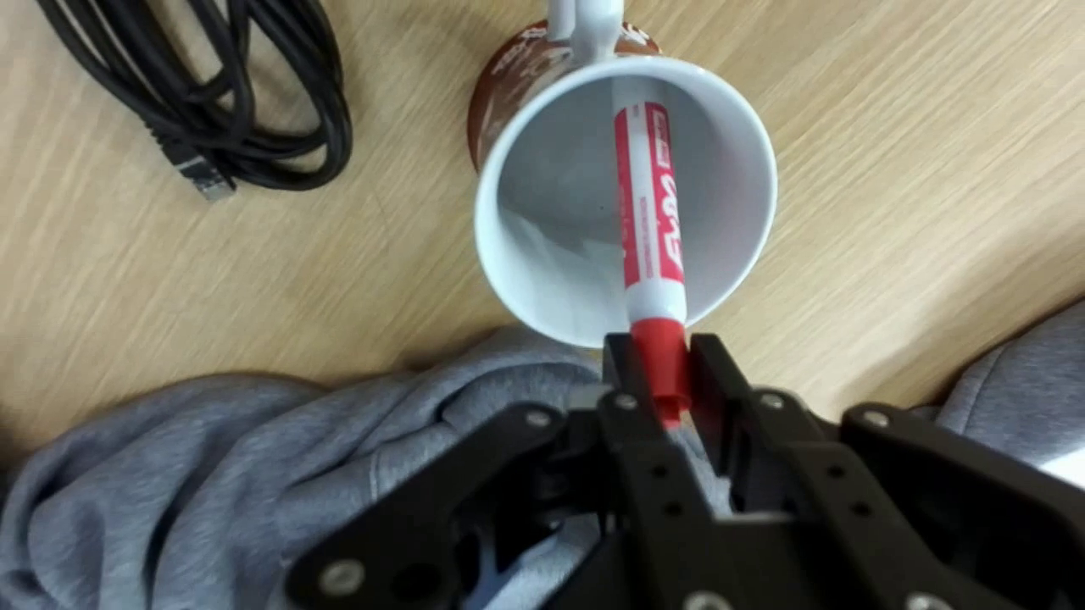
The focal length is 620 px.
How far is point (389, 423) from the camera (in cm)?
27.3
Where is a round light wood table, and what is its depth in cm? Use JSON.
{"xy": [382, 253], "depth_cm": 27.9}
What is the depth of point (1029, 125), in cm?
29.2
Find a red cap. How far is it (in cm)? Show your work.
Position in the image: (660, 356)
Edge pixels: (653, 317), (683, 411)
Span in pixels = sqrt((683 - 653)**2 + (411 - 317)**2) = 99 px
Physical span ~ 2.6 cm
Depth = focal length * physical span / span in pixels = 620 * 2.6 / 99 = 16.3 cm
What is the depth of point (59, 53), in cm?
22.0
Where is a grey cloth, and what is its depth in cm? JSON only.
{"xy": [211, 490], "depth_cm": 27.0}
